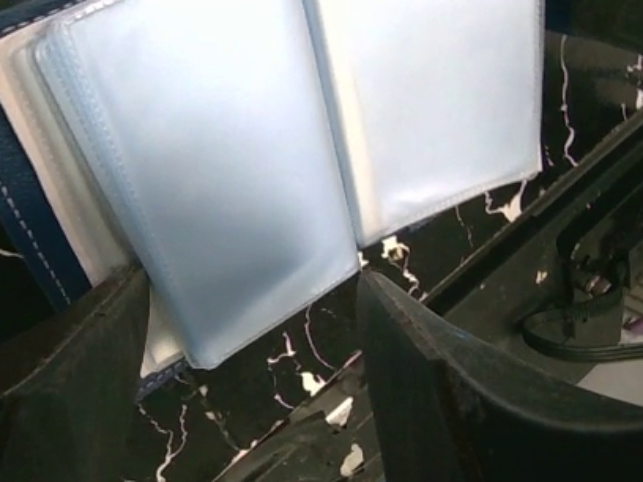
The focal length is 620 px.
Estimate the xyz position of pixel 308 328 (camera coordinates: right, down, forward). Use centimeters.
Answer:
(-0.5, 2.8, 20.3)

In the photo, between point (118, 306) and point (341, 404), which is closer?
point (118, 306)

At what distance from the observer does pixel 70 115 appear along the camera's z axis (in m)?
0.12

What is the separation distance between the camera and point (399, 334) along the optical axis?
0.11 meters

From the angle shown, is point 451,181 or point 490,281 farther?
point 490,281

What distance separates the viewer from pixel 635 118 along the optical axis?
284 millimetres

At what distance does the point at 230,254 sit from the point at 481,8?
94 millimetres

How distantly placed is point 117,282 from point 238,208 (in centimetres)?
3.5

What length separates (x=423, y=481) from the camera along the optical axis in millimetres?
94

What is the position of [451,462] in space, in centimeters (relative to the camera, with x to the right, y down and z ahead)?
(1.6, 2.8, 8.1)

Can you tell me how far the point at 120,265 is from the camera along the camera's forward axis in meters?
0.14

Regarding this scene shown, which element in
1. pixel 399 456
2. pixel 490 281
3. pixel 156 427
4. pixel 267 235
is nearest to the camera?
pixel 399 456

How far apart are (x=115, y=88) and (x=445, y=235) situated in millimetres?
144

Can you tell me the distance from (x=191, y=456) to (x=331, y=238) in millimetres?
84

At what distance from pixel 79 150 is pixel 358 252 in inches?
3.61

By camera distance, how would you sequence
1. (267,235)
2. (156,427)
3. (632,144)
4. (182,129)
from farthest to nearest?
(632,144) > (156,427) > (267,235) > (182,129)

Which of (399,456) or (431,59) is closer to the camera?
(399,456)

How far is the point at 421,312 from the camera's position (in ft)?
0.38

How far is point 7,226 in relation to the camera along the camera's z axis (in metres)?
0.13

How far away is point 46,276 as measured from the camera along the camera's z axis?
13.8cm

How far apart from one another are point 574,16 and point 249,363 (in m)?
0.14

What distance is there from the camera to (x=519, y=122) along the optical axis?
19.7cm

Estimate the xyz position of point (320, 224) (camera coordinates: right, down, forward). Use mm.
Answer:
(0, -5, 167)
